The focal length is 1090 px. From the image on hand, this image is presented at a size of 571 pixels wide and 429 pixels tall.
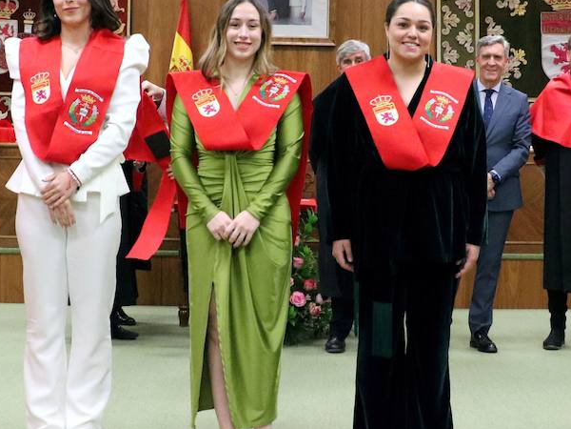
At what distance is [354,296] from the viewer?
546cm

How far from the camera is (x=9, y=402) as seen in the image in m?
4.30

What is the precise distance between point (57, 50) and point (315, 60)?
20.1ft

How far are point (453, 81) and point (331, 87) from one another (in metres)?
0.55

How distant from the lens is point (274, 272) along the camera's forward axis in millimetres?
3263

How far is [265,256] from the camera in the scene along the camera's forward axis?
10.7ft

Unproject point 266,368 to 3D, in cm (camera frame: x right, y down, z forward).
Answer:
(-5, 46, 326)

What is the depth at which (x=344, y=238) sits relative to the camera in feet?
10.7

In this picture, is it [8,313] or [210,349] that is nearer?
[210,349]

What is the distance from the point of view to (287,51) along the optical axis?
30.7 ft

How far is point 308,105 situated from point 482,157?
0.56 metres

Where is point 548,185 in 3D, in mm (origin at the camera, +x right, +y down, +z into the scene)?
(1368, -150, 5568)

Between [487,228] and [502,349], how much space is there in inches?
24.9

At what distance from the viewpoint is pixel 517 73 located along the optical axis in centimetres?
914

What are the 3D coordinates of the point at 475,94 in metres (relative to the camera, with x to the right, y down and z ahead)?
(0.57, -0.36, 3.21)

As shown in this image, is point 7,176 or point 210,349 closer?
point 210,349

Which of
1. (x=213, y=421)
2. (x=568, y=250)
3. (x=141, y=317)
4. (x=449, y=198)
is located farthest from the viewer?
(x=141, y=317)

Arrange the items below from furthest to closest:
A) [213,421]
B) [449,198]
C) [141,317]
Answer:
[141,317] > [213,421] > [449,198]

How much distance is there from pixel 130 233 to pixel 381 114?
3.06 m

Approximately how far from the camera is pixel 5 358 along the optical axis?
524 centimetres

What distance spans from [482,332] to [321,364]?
2.92 feet

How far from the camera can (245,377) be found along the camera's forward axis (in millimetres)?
3245
